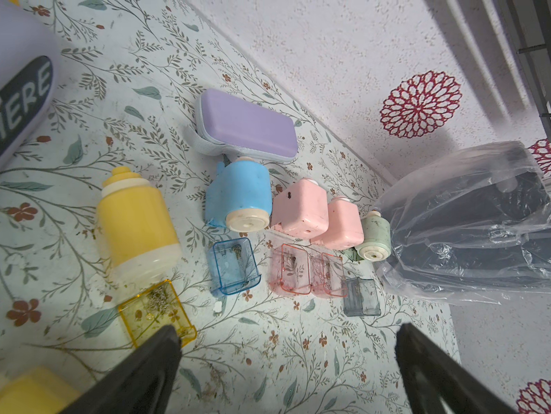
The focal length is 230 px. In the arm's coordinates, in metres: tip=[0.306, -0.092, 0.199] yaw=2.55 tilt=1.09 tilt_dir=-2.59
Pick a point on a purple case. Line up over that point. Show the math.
Purple case: pixel (239, 127)
Where the gripper would land: (172, 333)
Gap right in the picture: about 0.021 m
Gap up in the picture: about 0.230 m
Picture right, in the arm's axes = (cos(yaw), sin(yaw)) = (cos(2.55), sin(2.55)) = (-0.830, 0.558)
Picture up, in the arm's axes = (-sin(yaw), cos(yaw)) = (-0.558, -0.830)
Move = gap right * picture right + gap up * picture up = 0.021 * (-0.830, 0.558) + 0.230 * (-0.558, -0.830) = (-0.146, -0.179) m
Goal = tip + move = (0.306, -0.092) + (-0.146, -0.179) = (0.160, -0.271) m
Length of the move = sqrt((-0.146)^2 + (-0.179)^2) = 0.231 m
Lined up already (within 0.02 m)? 0.231 >= 0.02, so no
